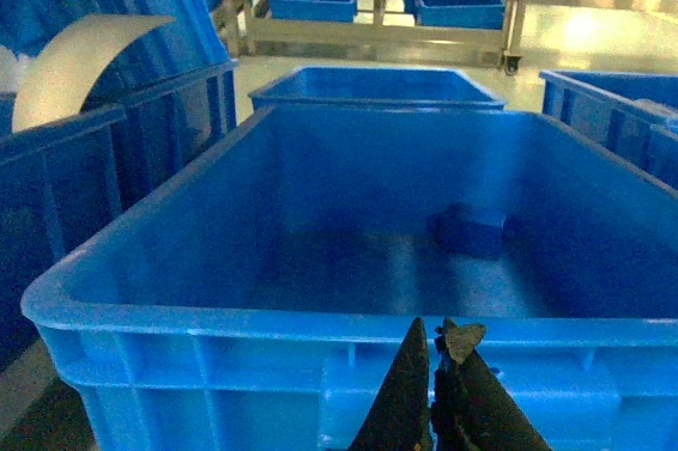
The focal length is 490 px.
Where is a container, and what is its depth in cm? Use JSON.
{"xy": [309, 85], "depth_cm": 95.9}
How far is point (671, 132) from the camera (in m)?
0.508
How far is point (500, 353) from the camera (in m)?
0.174
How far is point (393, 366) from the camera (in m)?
0.086
